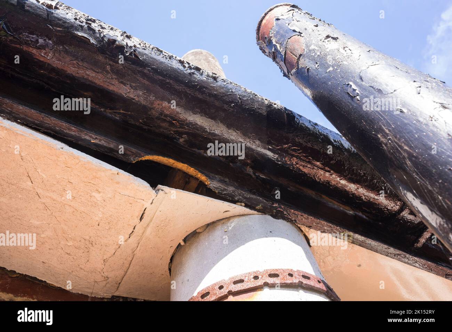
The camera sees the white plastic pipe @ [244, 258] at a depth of 36 cm.
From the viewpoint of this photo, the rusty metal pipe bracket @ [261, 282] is 34 cm away.
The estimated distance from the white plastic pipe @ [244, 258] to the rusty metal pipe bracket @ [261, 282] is 3 cm.
